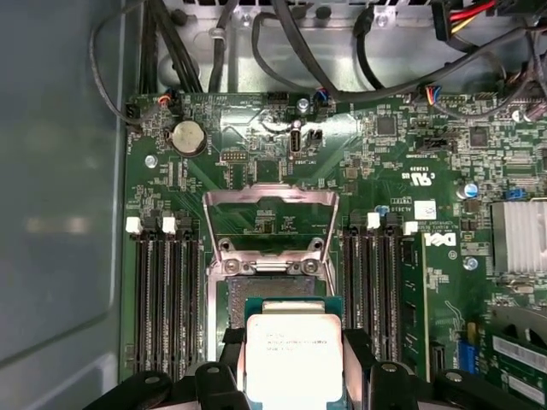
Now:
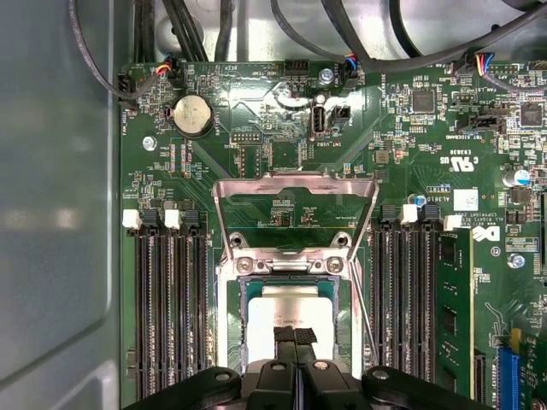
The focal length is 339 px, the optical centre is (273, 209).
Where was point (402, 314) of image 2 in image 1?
[371, 311]
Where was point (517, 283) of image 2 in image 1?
[472, 283]
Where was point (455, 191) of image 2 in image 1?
[416, 203]
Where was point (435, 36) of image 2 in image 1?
[396, 71]
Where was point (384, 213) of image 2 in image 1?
[351, 220]
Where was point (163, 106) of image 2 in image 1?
[163, 130]
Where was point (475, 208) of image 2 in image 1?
[434, 217]
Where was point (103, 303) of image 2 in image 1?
[107, 300]
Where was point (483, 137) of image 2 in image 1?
[438, 156]
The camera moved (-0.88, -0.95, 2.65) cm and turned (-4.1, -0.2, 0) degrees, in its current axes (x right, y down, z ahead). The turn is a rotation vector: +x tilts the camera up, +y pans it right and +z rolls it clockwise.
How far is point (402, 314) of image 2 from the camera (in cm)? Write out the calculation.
Match in image 1: (371, 311)
Lens distortion: small
With the camera's turn undone = (371, 311) rotated by (4.1, 0.2, 0) degrees = (370, 285)
Disparity in x = 370 - 402 = -32 px
Pixels from centre = 370 - 273 = 97 px
Depth = (focal length * move right - pixels from centre * move ahead) / disparity = (339 * (-0.88) - 97 * 2.65) / (-32) = (-298.32 - 257.05) / (-32) = -555.37 / (-32) = 17.4 cm
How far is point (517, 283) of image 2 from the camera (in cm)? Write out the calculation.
Match in image 1: (472, 283)
Lens distortion: small
With the camera's turn undone = (472, 283) rotated by (4.1, 0.2, 0) degrees = (471, 258)
Disparity in x = 471 - 517 = -46 px
Pixels from centre = 471 - 273 = 198 px
Depth = (focal length * move right - pixels from centre * move ahead) / disparity = (339 * (-0.88) - 198 * 2.65) / (-46) = (-298.32 - 524.7) / (-46) = -823.02 / (-46) = 17.9 cm
